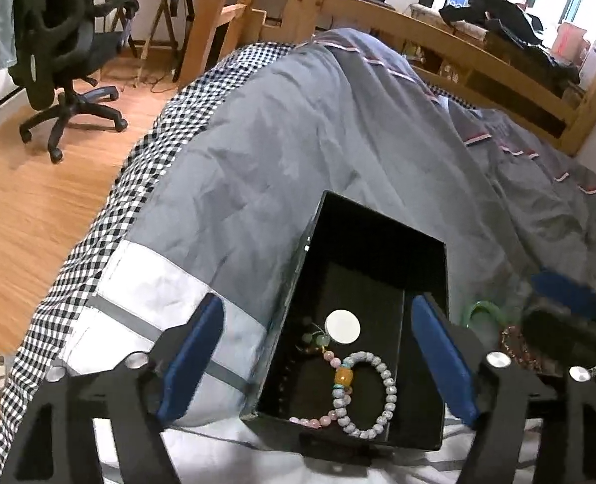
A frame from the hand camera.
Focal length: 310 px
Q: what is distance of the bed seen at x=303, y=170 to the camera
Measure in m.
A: Roughly 0.319 m
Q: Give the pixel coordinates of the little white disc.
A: x=343, y=326
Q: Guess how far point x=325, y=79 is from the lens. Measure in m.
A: Roughly 0.416 m
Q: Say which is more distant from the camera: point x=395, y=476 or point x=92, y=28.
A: Point x=92, y=28
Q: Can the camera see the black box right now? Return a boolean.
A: True
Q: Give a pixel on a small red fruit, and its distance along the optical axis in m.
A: Small red fruit not found
